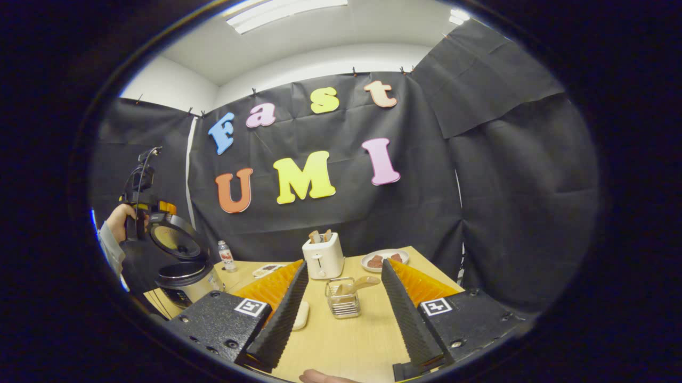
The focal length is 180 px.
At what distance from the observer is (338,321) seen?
0.31m

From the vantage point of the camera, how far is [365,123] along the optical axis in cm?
99.0

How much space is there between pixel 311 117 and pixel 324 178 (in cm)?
48.1

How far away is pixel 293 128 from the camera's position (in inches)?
39.99

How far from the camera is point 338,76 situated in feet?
3.35

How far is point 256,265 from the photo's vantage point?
2.606ft

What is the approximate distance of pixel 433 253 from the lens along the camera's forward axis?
0.90m

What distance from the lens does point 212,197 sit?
37.95 inches

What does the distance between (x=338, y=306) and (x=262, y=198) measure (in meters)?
0.85

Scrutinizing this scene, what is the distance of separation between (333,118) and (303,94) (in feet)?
1.11

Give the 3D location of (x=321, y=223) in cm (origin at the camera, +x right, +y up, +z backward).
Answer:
(-11.5, -18.1, -96.4)

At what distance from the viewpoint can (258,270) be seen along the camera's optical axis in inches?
27.14

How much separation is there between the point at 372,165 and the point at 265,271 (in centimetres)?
84.7

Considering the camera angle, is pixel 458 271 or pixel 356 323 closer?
pixel 356 323

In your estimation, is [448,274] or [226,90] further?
[226,90]

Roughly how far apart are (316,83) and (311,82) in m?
0.04

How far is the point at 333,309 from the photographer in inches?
13.08

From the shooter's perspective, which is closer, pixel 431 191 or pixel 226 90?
pixel 431 191

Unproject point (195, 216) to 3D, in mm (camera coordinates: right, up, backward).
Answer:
(-1094, -181, -930)

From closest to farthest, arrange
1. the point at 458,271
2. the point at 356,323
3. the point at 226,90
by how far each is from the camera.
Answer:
the point at 356,323
the point at 458,271
the point at 226,90

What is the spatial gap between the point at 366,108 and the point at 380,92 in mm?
216

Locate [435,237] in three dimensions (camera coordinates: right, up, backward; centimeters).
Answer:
(56.9, -28.8, -90.3)

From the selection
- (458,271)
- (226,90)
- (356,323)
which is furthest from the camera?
(226,90)
